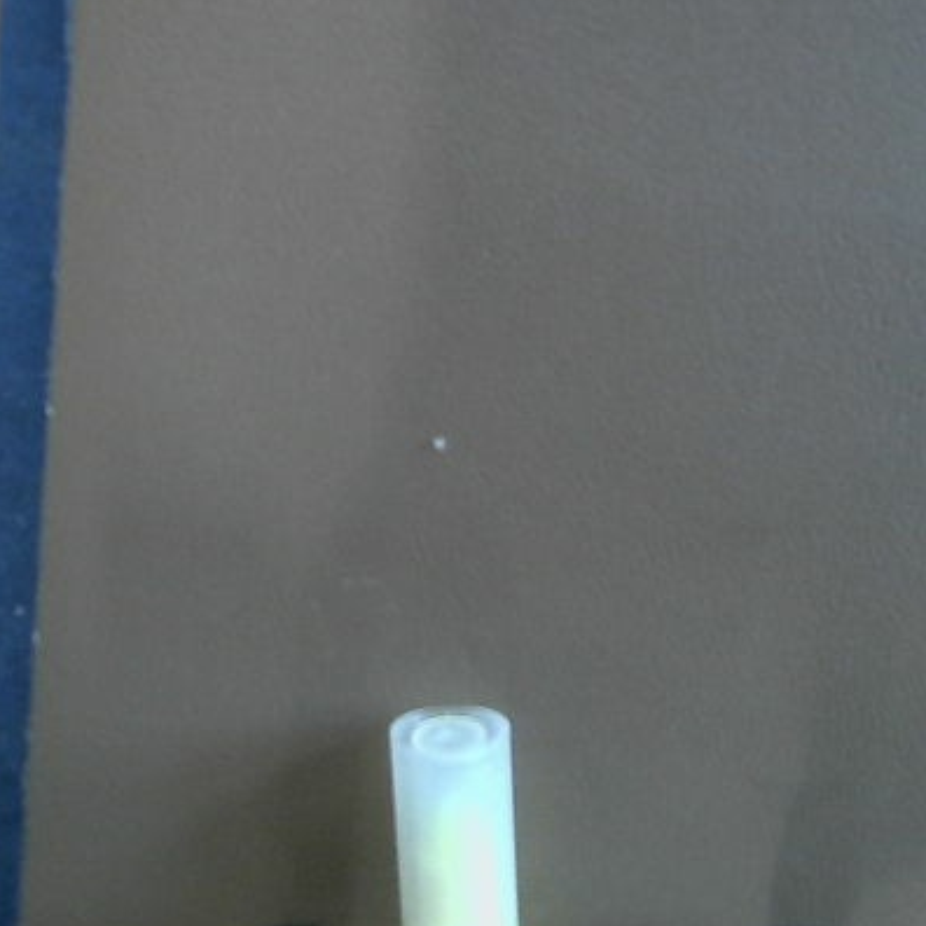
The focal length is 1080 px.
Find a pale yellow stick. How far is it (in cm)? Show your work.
Pixel: (457, 826)
Edge pixels: (397, 833), (514, 828)
Span in pixels = √((514 - 397)² + (833 - 828)²) = 117 px
Real span ≈ 1.6 cm
Depth = focal length · real span / span in pixels = 1080 · 1.6 / 117 = 14.8 cm
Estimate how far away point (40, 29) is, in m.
0.138
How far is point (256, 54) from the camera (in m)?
0.137
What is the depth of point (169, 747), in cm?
15.2
